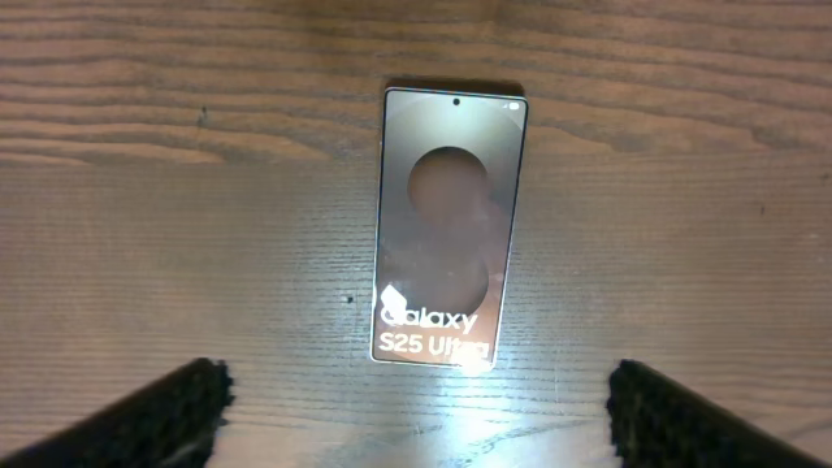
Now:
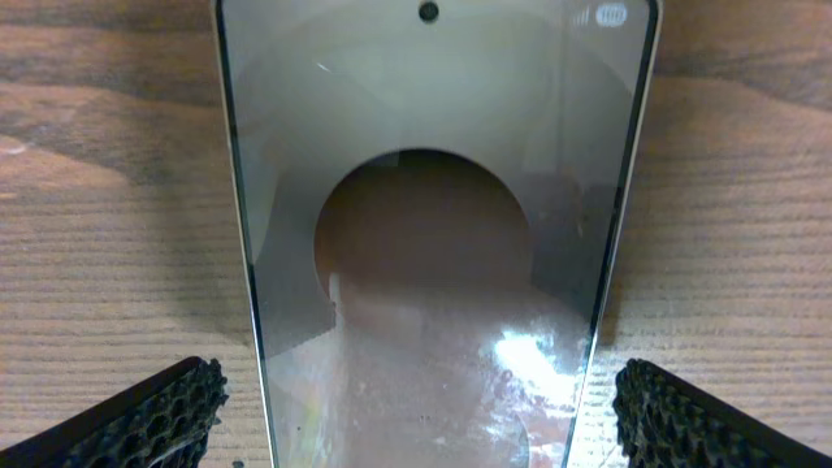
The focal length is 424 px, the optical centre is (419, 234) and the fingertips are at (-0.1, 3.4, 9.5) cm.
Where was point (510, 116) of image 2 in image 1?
[481, 138]
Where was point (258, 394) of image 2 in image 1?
[372, 258]
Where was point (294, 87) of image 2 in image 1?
[404, 123]
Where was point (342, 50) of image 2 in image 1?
[426, 113]
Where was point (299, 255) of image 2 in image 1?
[401, 184]
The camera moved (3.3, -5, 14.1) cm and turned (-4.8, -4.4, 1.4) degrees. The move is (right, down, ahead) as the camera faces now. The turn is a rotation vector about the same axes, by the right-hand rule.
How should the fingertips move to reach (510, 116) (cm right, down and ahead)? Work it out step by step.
Match in image 1: (481, 138)
Lens distortion: small, but there's too little parallax to triangulate reliably
Depth ≈ 8.4 cm
Right of the camera = (x - centre x) · depth / focal length = (510 - 419) · 8.4 / 424 = 1.8 cm
Down from the camera = (y - centre y) · depth / focal length = (116 - 234) · 8.4 / 424 = -2.3 cm
Offset = (right, down, depth) - fingertips = (1.8, -2.3, 8.4) - (-0.1, 3.4, 9.5) = (1.9, -5.7, -1.1) cm
Between the fingers? no
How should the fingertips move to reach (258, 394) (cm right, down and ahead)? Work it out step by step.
Match in image 1: (372, 258)
Lens distortion: small
Corrected for the turn = (372, 258) rotated by (4.8, 4.4, -1.4) degrees = (405, 223)
Disparity in y = 223 - 394 = -171 px
Pixels from centre = 223 - 234 = -11 px
Depth = (focal length · move down - pixels from centre · move ahead) / disparity = (424 · (-5) - (-11) · 14.1) / (-171) = (-2120 - (-155.1)) / (-171) = -1964.9 / (-171) = 11.5 cm
Right of the camera = (x - centre x) · depth / focal length = (258 - 419) · 11.5 / 424 = -4.4 cm
Down from the camera = (y - centre y) · depth / focal length = (394 - 234) · 11.5 / 424 = 4.3 cm
Offset = (right, down, depth) - fingertips = (-4.4, 4.3, 11.5) - (-0.1, 3.4, 9.5) = (-4.3, 0.9, 2.0) cm
Between the fingers? no
